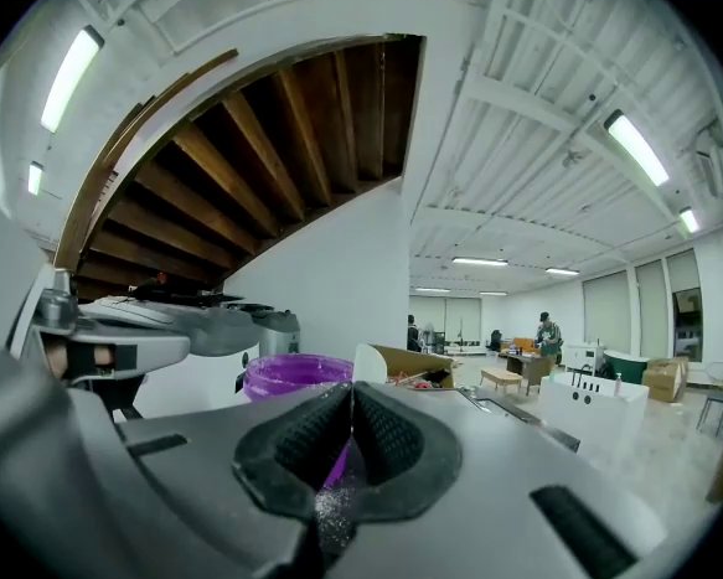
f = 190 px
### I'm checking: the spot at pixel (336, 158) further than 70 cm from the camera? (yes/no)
yes

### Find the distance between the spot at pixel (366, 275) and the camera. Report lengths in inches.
65.7 in

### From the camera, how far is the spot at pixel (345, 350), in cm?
160.1 cm

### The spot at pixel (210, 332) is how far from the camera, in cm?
40.1 cm

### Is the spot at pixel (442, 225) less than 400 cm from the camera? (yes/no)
yes

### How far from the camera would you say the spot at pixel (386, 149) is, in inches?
56.2 in

